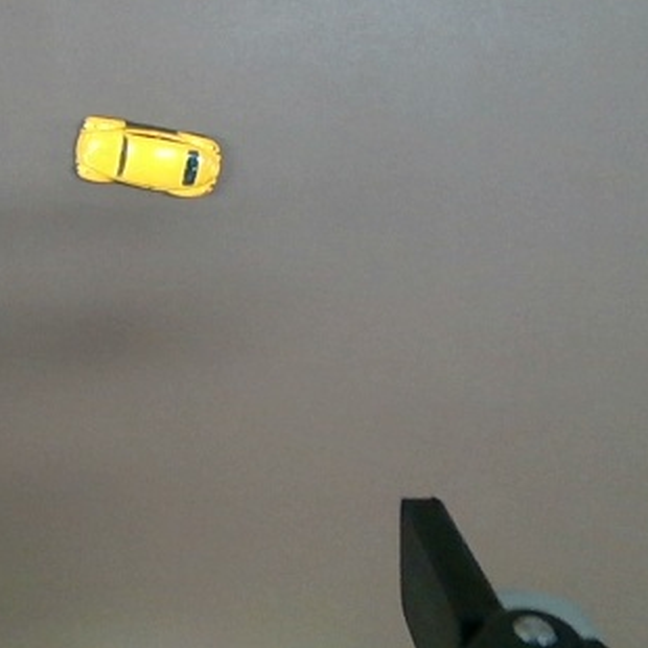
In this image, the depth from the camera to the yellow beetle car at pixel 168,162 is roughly 0.575 m.
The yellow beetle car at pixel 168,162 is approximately 0.043 m in width.
